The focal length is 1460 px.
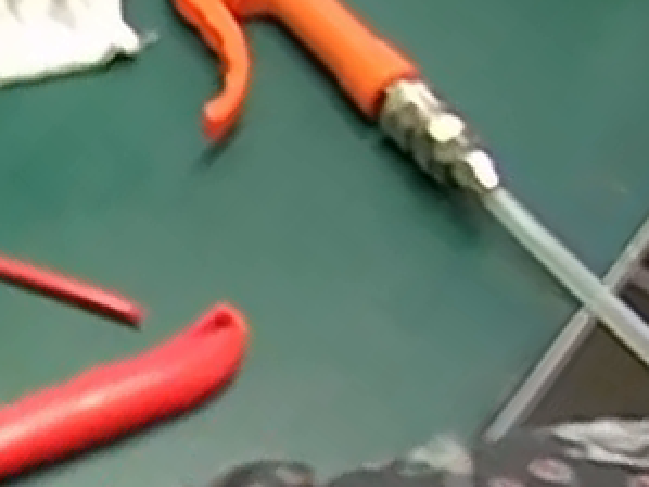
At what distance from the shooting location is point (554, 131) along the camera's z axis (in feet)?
2.938

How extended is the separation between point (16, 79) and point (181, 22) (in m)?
0.071

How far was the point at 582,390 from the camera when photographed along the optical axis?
50.6 cm

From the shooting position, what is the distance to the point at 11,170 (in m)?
0.483

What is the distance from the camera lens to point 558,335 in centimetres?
48.5

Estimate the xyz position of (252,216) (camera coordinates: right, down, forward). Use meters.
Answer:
(-0.025, -0.010, 0.509)

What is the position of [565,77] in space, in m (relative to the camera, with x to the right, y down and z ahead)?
(0.139, -0.097, 0.860)

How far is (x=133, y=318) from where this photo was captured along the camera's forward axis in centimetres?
44.8

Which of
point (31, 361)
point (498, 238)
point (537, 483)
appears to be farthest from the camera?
point (498, 238)

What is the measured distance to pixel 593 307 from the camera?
487 mm

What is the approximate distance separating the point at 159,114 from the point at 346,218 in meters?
0.077

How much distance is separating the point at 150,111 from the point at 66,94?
0.102 feet

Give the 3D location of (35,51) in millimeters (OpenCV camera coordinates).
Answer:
(-106, -71, 526)

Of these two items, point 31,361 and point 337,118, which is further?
point 337,118

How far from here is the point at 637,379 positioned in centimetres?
49.6

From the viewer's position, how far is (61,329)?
446mm

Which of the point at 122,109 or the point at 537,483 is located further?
the point at 122,109

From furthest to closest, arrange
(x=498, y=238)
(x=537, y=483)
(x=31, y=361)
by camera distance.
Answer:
(x=498, y=238), (x=31, y=361), (x=537, y=483)

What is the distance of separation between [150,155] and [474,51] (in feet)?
1.324

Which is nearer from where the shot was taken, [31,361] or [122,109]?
[31,361]

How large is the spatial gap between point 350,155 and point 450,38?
0.373 m

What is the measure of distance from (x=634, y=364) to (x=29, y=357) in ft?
0.652

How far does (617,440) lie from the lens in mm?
333
